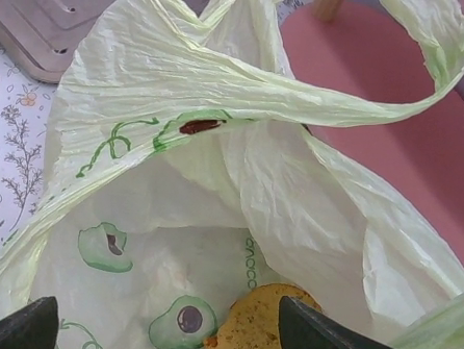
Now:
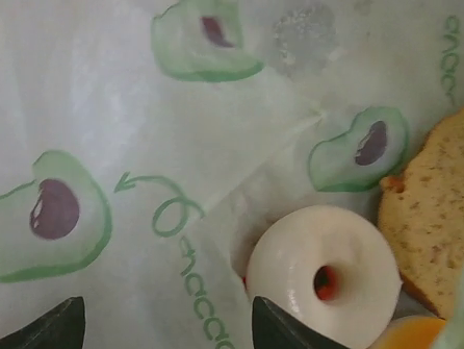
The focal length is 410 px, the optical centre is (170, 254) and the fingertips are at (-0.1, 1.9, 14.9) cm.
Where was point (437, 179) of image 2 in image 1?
[236, 337]
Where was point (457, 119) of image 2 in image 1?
[244, 301]
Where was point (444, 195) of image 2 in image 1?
[242, 346]
